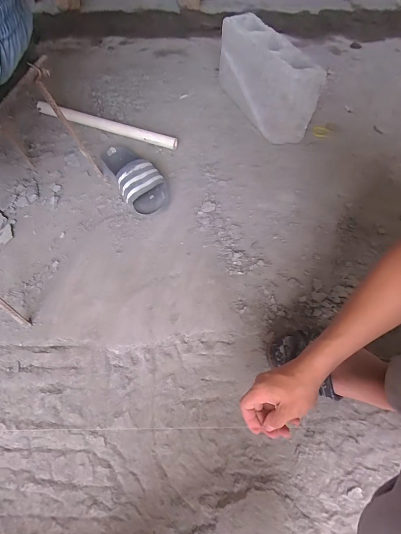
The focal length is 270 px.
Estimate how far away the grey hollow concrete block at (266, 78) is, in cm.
83.7
